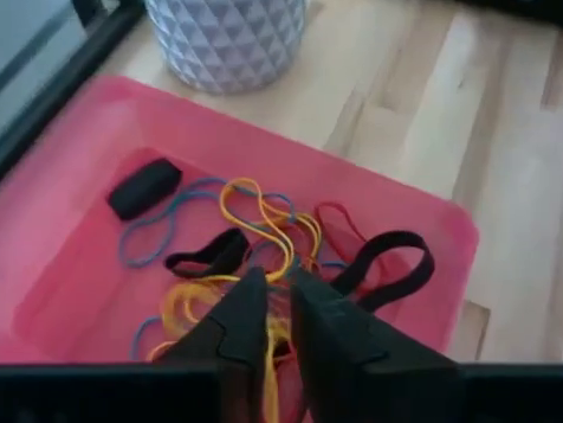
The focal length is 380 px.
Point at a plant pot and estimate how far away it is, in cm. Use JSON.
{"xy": [228, 39], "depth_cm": 27.1}
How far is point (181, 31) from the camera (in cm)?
27.3
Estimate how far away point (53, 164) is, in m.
0.300
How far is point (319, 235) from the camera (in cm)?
26.6
